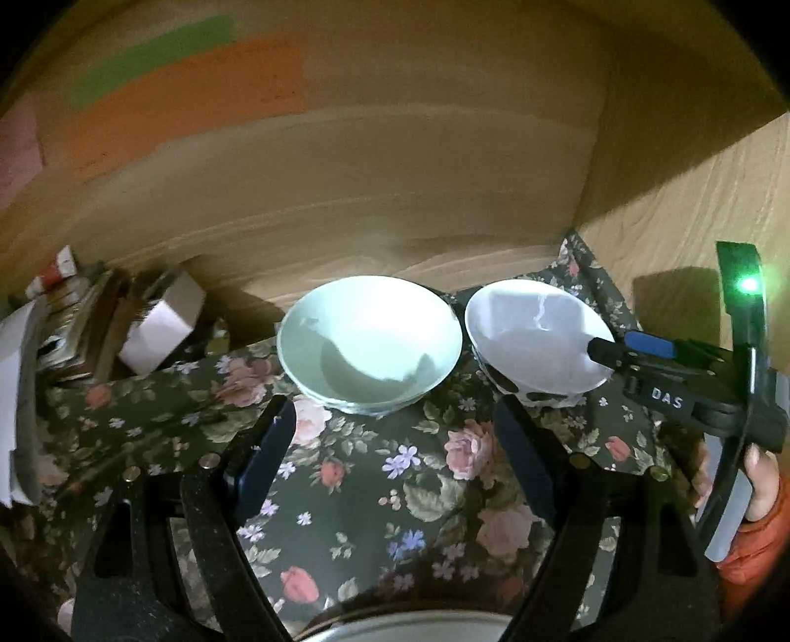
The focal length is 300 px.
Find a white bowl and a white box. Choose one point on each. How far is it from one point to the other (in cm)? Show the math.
White bowl: at (360, 344), depth ~ 28.0 cm
White box: at (168, 324), depth ~ 17.0 cm
Difference in the image plane ~ 13.0 cm
Depth difference = 28.0 - 17.0 = 11.0 cm
Distance = sqrt(difference in the image plane**2 + depth difference**2) = sqrt(13.0**2 + 11.0**2) = 17.0 cm
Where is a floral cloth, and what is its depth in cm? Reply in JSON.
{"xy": [401, 506], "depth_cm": 17.8}
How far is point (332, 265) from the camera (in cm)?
27.4
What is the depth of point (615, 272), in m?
0.278
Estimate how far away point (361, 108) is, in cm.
18.3
